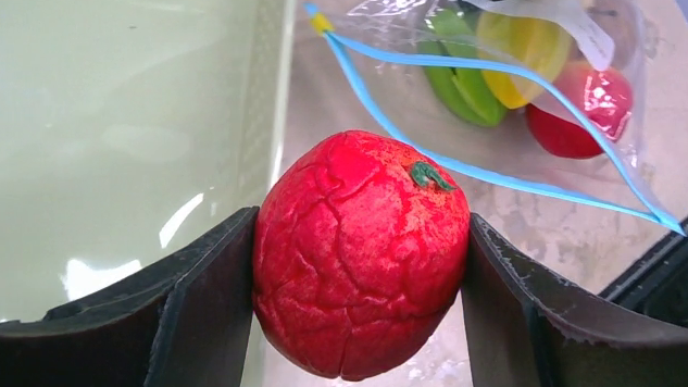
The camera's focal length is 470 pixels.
Input: If someone accidentally deleted half the image and the part of the bag at (x=543, y=110) survived, which half went, left or right?
Output: Left
Input: Cropping away the half of the image without the part of the bag at (x=543, y=110), which half would be kept, right or left?
Output: Right
